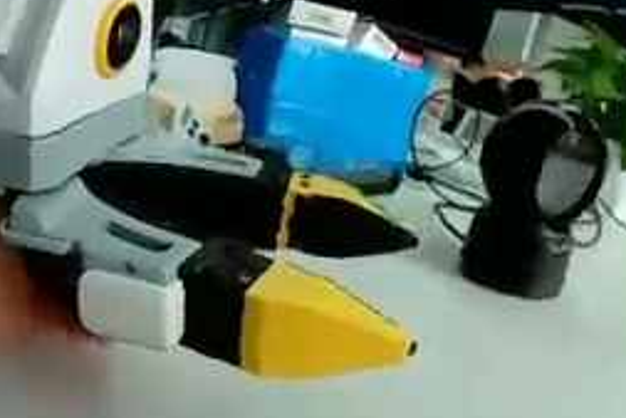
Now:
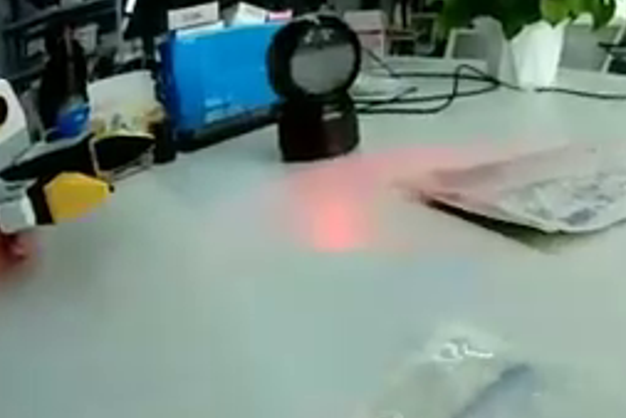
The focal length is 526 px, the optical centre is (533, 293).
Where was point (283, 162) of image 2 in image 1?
[468, 281]
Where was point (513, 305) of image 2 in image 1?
out of view
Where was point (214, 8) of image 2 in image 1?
[346, 20]
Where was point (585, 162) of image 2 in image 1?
out of view
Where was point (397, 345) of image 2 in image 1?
out of view
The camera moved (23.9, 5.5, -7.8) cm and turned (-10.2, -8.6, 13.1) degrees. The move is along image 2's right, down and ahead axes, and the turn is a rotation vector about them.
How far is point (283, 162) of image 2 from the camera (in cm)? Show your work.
Match in image 1: (468, 281)
Lens distortion: too large to triangulate
Depth ≈ 45.0 cm
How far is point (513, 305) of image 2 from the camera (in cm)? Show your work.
Match in image 1: out of view, so can't triangulate
Depth ≈ 23.0 cm
